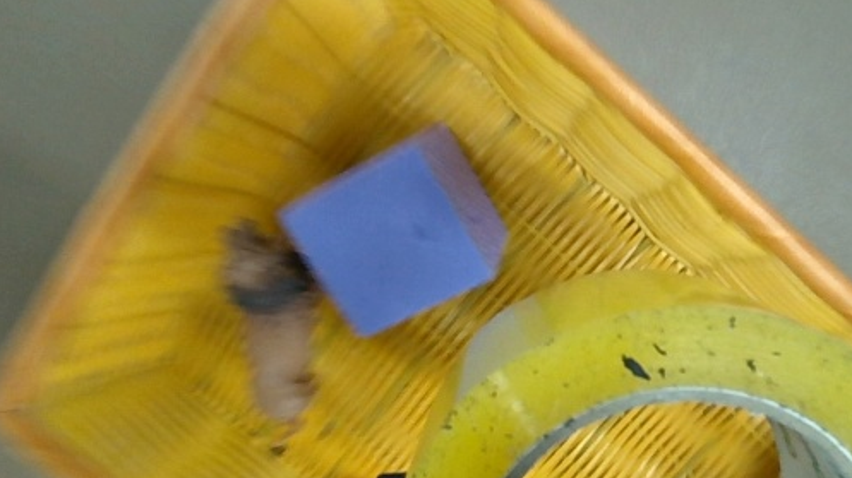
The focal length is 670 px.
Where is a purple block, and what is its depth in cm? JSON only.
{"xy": [402, 233], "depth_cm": 25.2}
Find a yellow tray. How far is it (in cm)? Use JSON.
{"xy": [367, 24], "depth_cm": 28.3}
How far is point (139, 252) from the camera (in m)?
0.279
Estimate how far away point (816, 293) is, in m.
0.247
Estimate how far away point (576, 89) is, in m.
0.244
